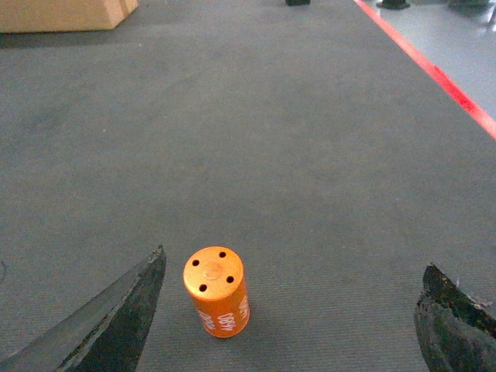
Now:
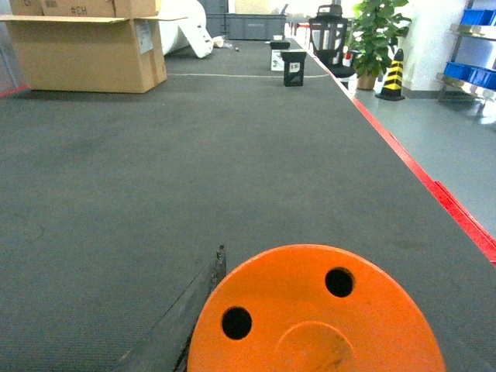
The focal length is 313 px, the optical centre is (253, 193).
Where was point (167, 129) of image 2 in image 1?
[152, 82]
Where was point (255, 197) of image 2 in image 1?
[287, 185]
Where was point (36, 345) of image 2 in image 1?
out of view
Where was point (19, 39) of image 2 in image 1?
out of view
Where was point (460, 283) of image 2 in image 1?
out of view
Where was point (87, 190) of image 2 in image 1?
[58, 192]
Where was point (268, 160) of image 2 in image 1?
[291, 121]
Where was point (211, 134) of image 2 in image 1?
[209, 86]
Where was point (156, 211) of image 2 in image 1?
[158, 221]
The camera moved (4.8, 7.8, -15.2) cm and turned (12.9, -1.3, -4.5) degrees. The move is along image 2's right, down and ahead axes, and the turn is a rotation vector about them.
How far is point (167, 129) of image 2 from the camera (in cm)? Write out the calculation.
In image 1: (152, 82)
Lens distortion: small
Corrected for the turn = (152, 82) rotated by (-12.9, 1.3, 4.5) degrees = (171, 150)
Shift in y = 150 − 129 = 21 px
Pixels from centre = 150 − 193 = -43 px
Depth = (focal length × move down − pixels from centre × move ahead) ÷ shift = (313 × 7.8 − (-43) × (-15.2)) ÷ 21 = (2441.4 − 653.6) ÷ 21 = 1787.8 ÷ 21 = 85.1 cm
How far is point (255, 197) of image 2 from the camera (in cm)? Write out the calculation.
In image 1: (287, 185)
Lens distortion: small
Corrected for the turn = (287, 185) rotated by (-12.9, 1.3, 4.5) degrees = (293, 259)
Shift in y = 259 − 197 = 62 px
Pixels from centre = 259 − 193 = 66 px
Depth = (focal length × move down − pixels from centre × move ahead) ÷ shift = (313 × 7.8 − 66 × (-15.2)) ÷ 62 = (2441.4 − (-1003.2)) ÷ 62 = 3444.6 ÷ 62 = 55.6 cm
